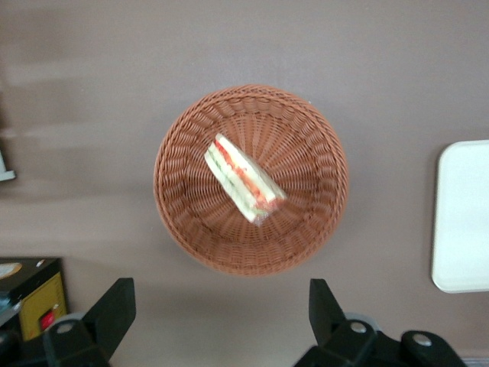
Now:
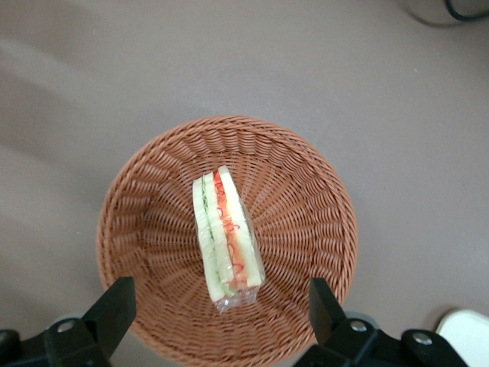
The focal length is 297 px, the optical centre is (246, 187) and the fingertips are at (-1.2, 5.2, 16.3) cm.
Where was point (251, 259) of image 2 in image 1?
[262, 184]
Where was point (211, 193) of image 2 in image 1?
[218, 156]
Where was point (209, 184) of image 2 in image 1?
[215, 151]
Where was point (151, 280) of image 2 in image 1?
[214, 233]
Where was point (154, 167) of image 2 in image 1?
[173, 159]
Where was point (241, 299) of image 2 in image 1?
[269, 212]
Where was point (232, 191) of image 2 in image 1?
[231, 148]
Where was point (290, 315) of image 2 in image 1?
[319, 211]
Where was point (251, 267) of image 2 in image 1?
[264, 189]
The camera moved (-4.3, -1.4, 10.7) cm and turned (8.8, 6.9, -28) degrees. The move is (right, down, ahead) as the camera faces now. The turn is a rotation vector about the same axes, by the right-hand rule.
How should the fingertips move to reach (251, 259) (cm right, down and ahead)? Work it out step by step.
Match in image 1: (262, 184)
Lens distortion: small
With the camera's turn undone = (262, 184) rotated by (-8.8, -6.9, 28) degrees = (216, 228)
Shift in x = 216 - 251 = -35 px
Pixels from centre = 216 - 246 = -30 px
Depth = (focal length × move right - pixels from centre × move ahead) / shift = (297 × (-4.3) - (-30) × 10.7) / (-35) = (-1277.1 - (-321)) / (-35) = -956.1 / (-35) = 27.3 cm
Right of the camera = (x - centre x) × depth / focal length = (251 - 246) × 27.3 / 297 = 0.5 cm
Down from the camera = (y - centre y) × depth / focal length = (259 - 187) × 27.3 / 297 = 6.6 cm
Offset = (right, down, depth) - fingertips = (0.5, 6.6, 27.3) - (-1.2, 5.2, 16.3) = (1.7, 1.4, 11.0) cm
Between the fingers? no
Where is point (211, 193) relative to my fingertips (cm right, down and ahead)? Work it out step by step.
Match in image 1: (218, 156)
Lens distortion: small
With the camera's turn undone = (218, 156) rotated by (-8.8, -6.9, 28) degrees = (190, 182)
Shift in x = 190 - 211 = -21 px
Pixels from centre = 190 - 246 = -56 px
Depth = (focal length × move right - pixels from centre × move ahead) / shift = (297 × (-4.3) - (-56) × 10.7) / (-21) = (-1277.1 - (-599.2)) / (-21) = -677.9 / (-21) = 32.3 cm
Right of the camera = (x - centre x) × depth / focal length = (211 - 246) × 32.3 / 297 = -3.8 cm
Down from the camera = (y - centre y) × depth / focal length = (193 - 187) × 32.3 / 297 = 0.7 cm
Offset = (right, down, depth) - fingertips = (-3.8, 0.7, 32.3) - (-1.2, 5.2, 16.3) = (-2.6, -4.5, 16.0) cm
Between the fingers? no
